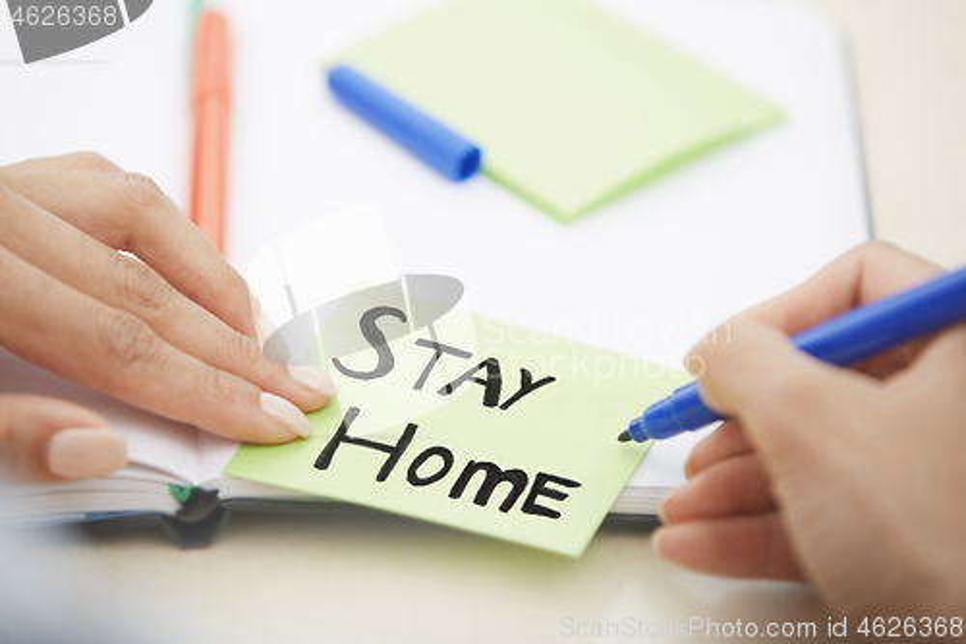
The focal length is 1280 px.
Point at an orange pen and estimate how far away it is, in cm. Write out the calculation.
Position in the image: (209, 126)
Edge pixels: (211, 10), (219, 250)
Span in the image = sqrt((219 - 211)^2 + (250 - 10)^2) = 240 px
Real span ≈ 6.3 cm
Depth = focal length * real span / span in the image = 1280 * 6.3 / 240 = 33.6 cm
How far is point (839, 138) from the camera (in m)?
0.354
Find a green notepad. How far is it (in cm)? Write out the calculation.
Position in the image: (480, 434)
Edge pixels: (236, 453), (684, 380)
Span in the image = sqrt((684 - 236)^2 + (453 - 380)^2) = 454 px
Real span ≈ 9.2 cm
Depth = focal length * real span / span in the image = 1280 * 9.2 / 454 = 25.9 cm
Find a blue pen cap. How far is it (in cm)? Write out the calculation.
Position in the image: (406, 124)
Edge pixels: (329, 72), (476, 171)
Span in the image = sqrt((476 - 329)^2 + (171 - 72)^2) = 177 px
Real span ≈ 4.7 cm
Depth = focal length * real span / span in the image = 1280 * 4.7 / 177 = 34.0 cm
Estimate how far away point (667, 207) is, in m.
0.329
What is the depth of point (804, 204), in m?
0.330
